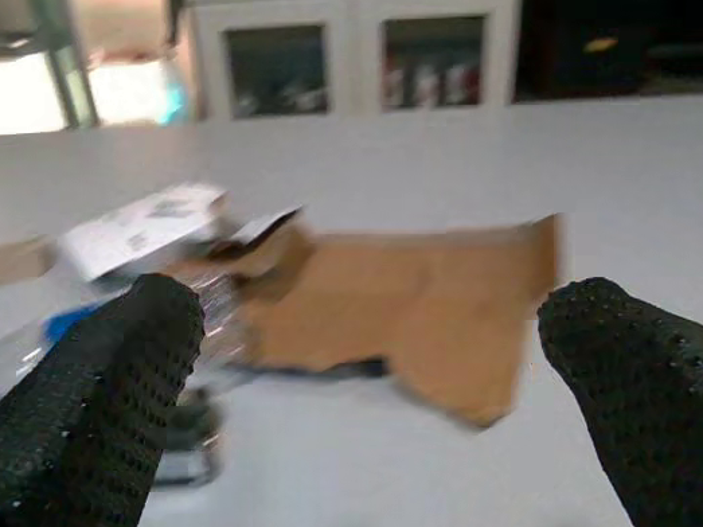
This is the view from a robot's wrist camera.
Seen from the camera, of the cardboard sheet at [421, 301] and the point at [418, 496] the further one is the cardboard sheet at [421, 301].
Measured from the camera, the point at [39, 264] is 39.5 cm away.
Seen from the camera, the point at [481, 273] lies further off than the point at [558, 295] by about 22.9 cm.
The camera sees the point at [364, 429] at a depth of 24.4 cm.
